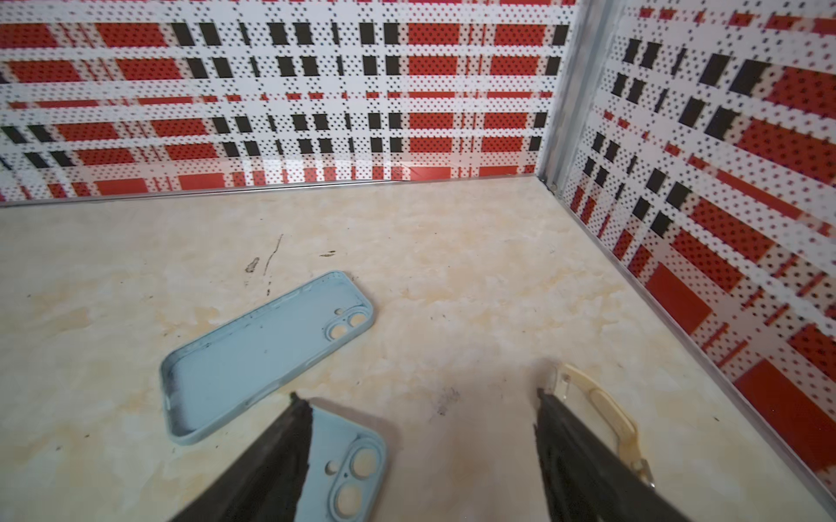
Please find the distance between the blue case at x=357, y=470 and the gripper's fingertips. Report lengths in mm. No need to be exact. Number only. 116
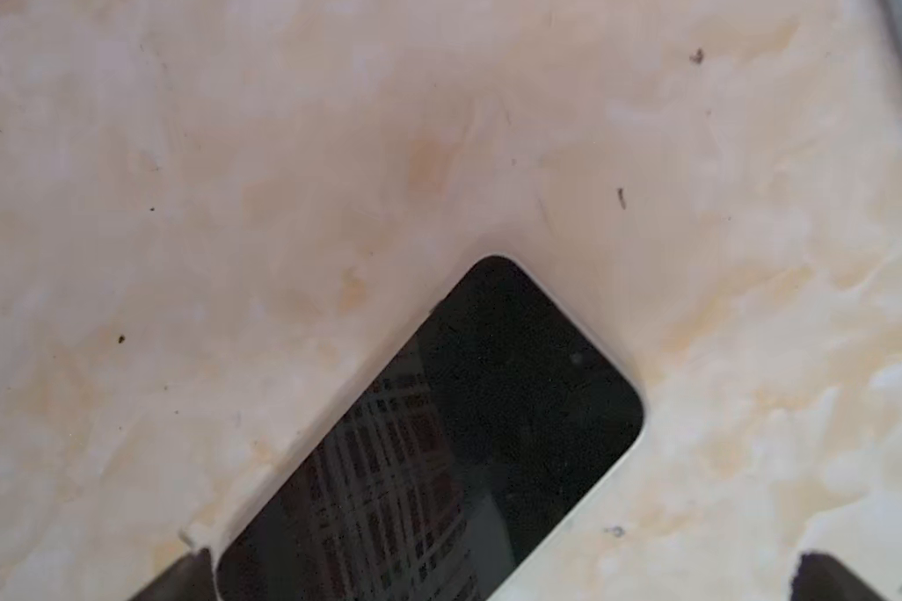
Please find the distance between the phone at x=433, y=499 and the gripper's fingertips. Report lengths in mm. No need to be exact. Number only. 95
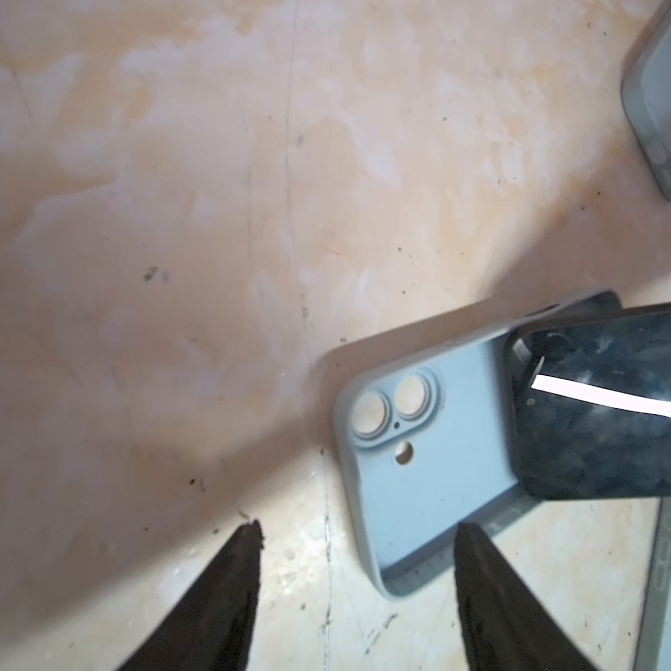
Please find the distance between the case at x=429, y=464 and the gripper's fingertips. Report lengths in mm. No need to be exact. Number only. 54
